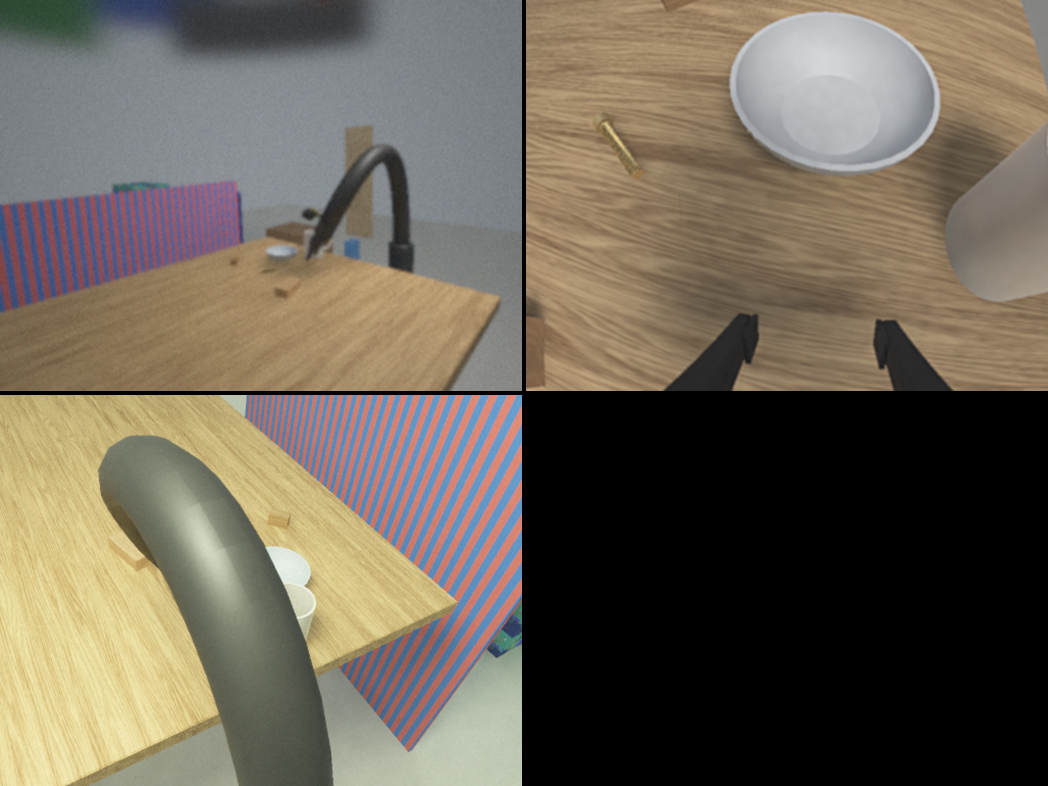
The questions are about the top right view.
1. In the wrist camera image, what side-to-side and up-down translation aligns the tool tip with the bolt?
left by 10.9 cm / up by 6.9 cm
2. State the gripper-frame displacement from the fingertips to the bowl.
right by 1.0 cm / up by 10.4 cm / forward by 9.5 cm
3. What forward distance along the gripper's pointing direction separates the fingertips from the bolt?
5.6 cm
